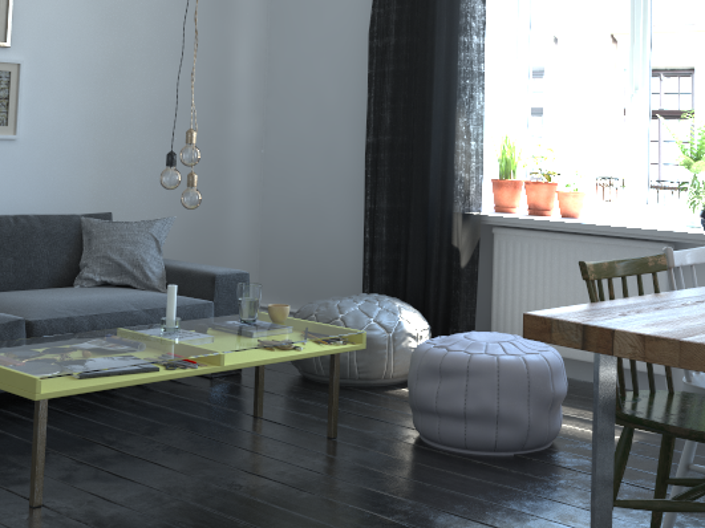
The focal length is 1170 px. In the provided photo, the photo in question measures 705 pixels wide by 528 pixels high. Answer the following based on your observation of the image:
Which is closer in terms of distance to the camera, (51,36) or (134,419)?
(134,419)

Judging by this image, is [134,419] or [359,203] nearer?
[134,419]

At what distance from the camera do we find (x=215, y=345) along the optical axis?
10.7 m

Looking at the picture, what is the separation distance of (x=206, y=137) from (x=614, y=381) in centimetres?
433

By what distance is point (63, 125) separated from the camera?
20.3ft

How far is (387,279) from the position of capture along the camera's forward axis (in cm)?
634

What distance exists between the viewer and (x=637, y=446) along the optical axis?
15.1 ft

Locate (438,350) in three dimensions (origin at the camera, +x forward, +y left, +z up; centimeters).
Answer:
(451, -33, -32)

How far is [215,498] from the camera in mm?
3850

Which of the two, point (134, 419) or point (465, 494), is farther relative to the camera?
point (134, 419)

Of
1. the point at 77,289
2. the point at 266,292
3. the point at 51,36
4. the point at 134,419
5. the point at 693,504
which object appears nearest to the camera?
the point at 693,504

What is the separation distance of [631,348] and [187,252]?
4.45 m

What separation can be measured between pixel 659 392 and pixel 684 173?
260cm

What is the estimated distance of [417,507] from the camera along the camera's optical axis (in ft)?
12.5

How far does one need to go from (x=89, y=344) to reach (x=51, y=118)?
196 inches

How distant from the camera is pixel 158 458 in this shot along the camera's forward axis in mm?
4273

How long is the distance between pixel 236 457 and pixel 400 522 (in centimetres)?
86

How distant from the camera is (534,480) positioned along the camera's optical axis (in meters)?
4.12

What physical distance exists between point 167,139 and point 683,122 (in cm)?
286

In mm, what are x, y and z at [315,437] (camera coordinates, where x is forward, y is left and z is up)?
(4622, 138, -641)

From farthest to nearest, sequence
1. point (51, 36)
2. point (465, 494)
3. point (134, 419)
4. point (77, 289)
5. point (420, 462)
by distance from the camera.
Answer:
point (51, 36), point (77, 289), point (134, 419), point (420, 462), point (465, 494)

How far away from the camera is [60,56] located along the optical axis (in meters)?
6.13

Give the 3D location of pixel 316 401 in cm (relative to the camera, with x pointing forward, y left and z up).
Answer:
(521, 15, -57)
